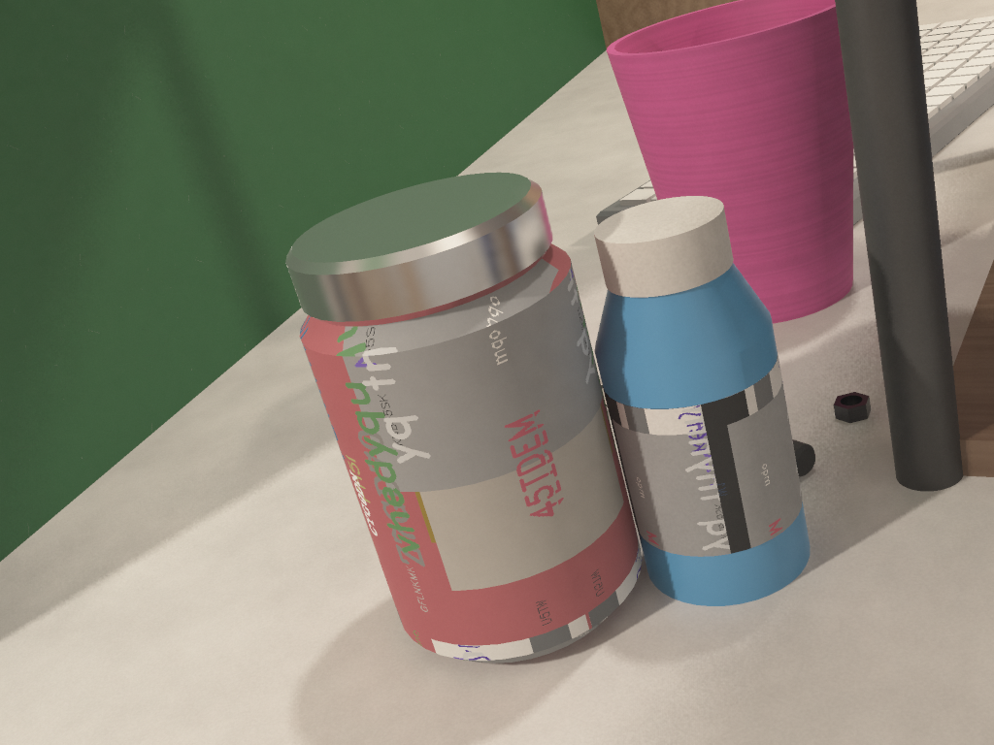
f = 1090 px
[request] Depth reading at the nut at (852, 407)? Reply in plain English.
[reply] Estimated at 13.0 inches.
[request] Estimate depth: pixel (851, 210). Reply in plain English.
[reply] About 16.1 inches from the camera.
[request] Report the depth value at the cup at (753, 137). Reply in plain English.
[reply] It's 14.7 inches away.
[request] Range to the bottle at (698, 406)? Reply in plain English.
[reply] Somewhere near 9.7 inches.
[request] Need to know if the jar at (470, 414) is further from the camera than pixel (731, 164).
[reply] No.
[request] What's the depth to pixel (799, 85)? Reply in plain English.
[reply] Pixel (799, 85) sits about 14.5 inches away.
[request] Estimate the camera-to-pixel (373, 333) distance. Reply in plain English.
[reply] Pixel (373, 333) sits about 9.2 inches away.
